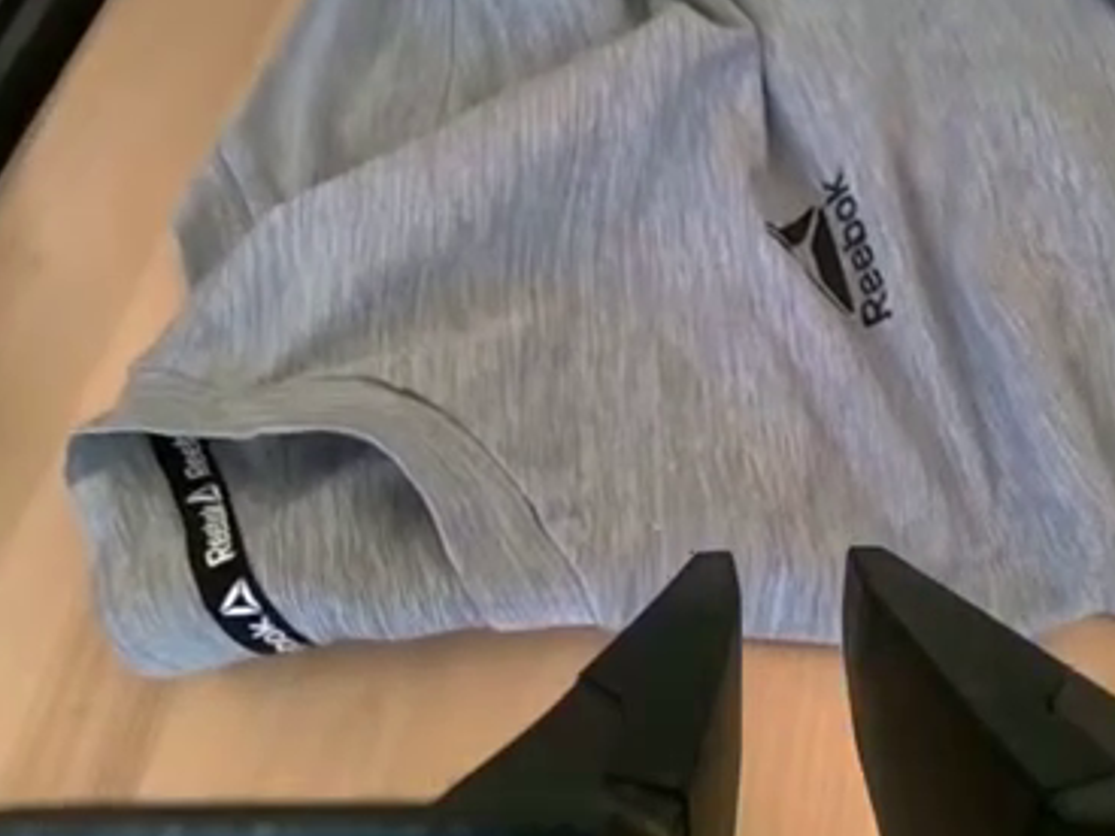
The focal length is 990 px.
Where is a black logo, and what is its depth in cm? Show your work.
Pixel: (825, 237)
Edge pixels: (809, 206), (890, 316)
Size in the image = sqrt((890 - 809)**2 + (316 - 206)**2) = 137 px
True size ~ 3.5 cm
Distance from the camera = focal length * true size / size in the image = 990 * 3.5 / 137 = 25.3 cm
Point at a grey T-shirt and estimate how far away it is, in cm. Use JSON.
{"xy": [1046, 243], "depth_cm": 23.8}
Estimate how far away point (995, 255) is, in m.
0.234
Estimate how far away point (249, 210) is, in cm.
22.9
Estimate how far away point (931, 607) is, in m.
0.089
